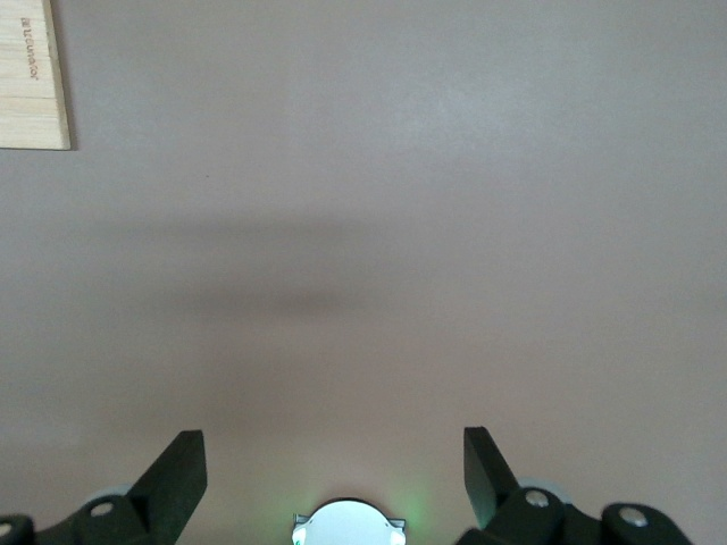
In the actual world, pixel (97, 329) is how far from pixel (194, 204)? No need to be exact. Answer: approximately 25 centimetres
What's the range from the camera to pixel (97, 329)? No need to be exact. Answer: approximately 66 centimetres
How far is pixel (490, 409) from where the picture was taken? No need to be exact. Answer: approximately 68 centimetres
